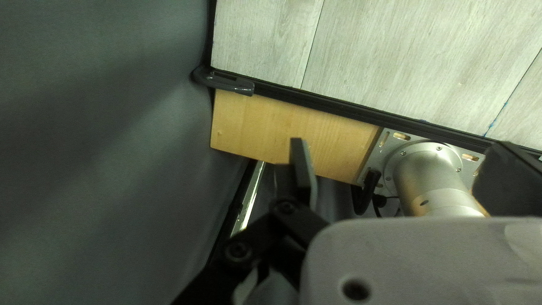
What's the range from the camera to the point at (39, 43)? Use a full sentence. The camera sees the point at (39, 43) at a depth of 22.9 centimetres.
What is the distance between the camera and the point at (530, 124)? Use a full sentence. The range from the camera to the point at (530, 124) is 47.1 centimetres.
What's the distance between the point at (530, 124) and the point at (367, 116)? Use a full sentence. The distance of the point at (530, 124) from the point at (367, 116) is about 24.7 centimetres.
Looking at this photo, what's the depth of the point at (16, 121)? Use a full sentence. The point at (16, 121) has a depth from the camera of 21.9 centimetres.
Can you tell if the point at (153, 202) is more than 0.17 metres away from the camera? yes
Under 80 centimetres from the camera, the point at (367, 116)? yes
